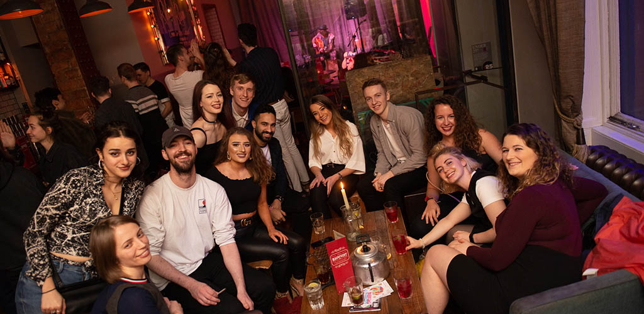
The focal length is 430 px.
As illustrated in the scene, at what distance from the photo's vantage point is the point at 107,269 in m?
1.93

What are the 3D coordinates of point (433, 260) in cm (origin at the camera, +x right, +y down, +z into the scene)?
(61, 57, 236)

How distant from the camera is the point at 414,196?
11.5 ft

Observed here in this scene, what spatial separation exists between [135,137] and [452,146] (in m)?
2.02

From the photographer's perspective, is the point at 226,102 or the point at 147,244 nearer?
the point at 147,244

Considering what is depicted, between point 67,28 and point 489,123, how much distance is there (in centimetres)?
547

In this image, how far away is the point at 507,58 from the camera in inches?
163

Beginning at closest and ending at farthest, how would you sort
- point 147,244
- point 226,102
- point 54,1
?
1. point 147,244
2. point 226,102
3. point 54,1

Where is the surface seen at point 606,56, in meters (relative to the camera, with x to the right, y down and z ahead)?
(1.94, -0.69, 2.95)

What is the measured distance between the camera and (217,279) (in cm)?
269

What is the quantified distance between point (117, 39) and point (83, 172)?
4711mm

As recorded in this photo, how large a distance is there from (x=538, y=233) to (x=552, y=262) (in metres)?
0.14

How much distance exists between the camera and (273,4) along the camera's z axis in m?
9.16

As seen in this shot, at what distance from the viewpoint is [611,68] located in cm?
296

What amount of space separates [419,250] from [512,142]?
3.76ft

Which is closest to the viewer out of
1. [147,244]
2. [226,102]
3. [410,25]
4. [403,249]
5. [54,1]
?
[147,244]

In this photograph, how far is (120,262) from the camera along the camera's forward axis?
6.39 ft

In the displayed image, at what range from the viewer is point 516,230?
2.03 m

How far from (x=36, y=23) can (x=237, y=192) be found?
15.2 feet

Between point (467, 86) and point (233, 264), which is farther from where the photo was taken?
point (467, 86)

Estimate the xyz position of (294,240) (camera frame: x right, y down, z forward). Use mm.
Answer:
(-201, 598, 3100)

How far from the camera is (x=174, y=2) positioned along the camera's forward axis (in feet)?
22.6

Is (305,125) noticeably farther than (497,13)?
Yes
